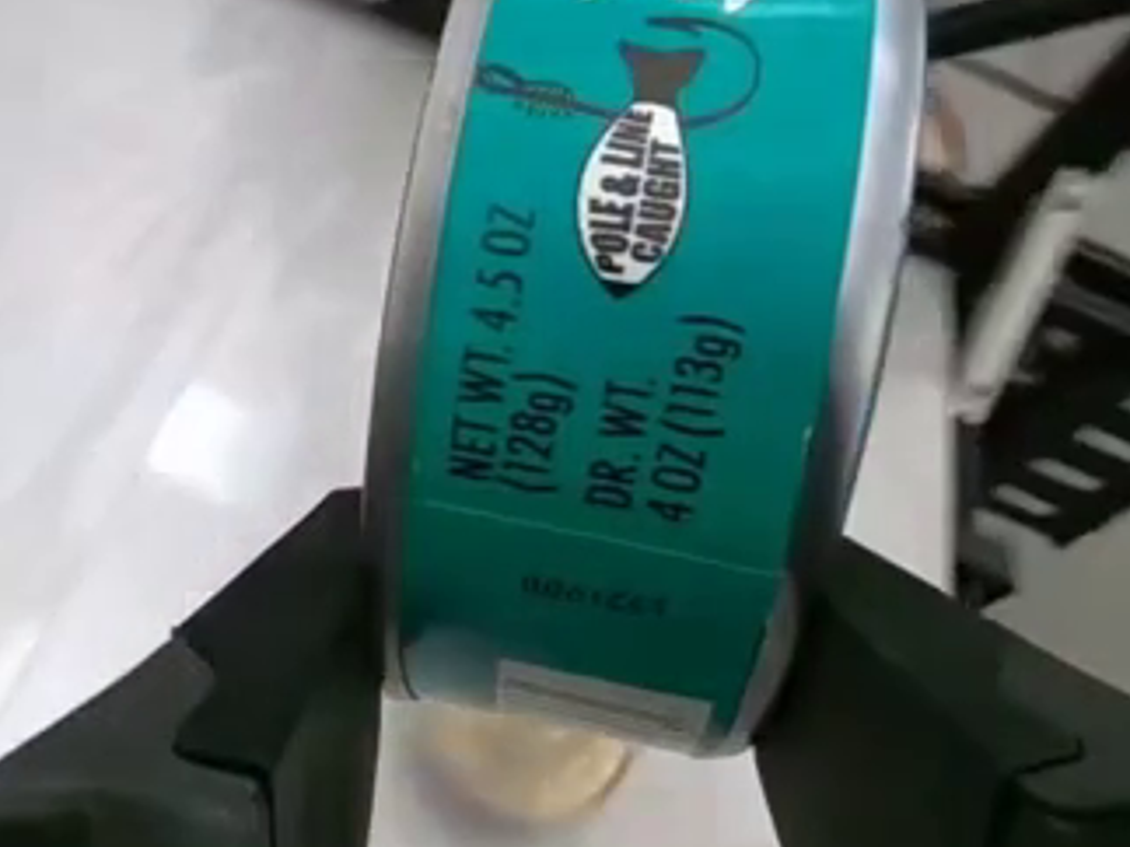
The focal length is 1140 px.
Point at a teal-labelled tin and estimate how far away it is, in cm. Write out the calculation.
Position in the image: (659, 190)
Endpoints: (399, 251), (883, 345)
Apparent span = √((883 − 399)² + (345 − 251)²) = 493 px
Real span ≈ 3.4 cm
Depth = focal length × real span ÷ apparent span = 1140 × 3.4 ÷ 493 = 7.9 cm
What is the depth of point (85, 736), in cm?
6.3
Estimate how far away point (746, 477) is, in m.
0.079
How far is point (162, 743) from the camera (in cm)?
6.1
